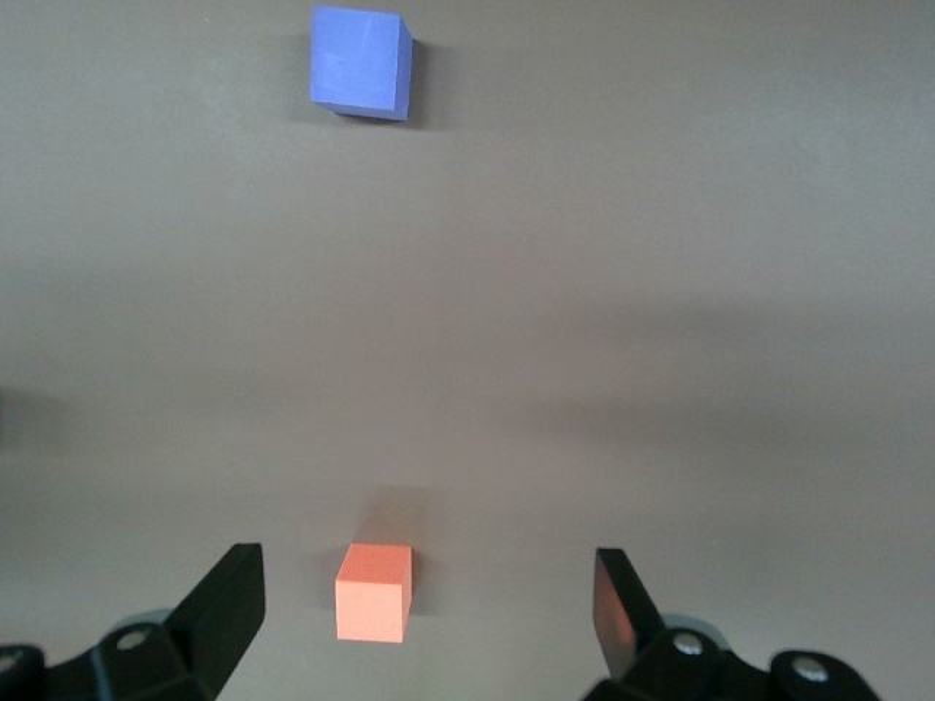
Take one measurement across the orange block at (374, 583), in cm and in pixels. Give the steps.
Physical size ≈ 8.6 cm
Endpoints: (374, 544), (374, 641)
Size in pixels = 641 - 544 = 97 px
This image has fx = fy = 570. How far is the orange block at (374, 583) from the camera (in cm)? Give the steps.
Depth = focal length * physical size / size in pixels = 570 * 8.6 / 97 = 50.5 cm
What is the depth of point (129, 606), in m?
0.584
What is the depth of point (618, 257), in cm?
47.0
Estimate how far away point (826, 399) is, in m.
0.498
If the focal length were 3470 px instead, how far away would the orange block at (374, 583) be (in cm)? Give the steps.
Depth = focal length * physical size / size in pixels = 3470 * 8.6 / 97 = 307.6 cm
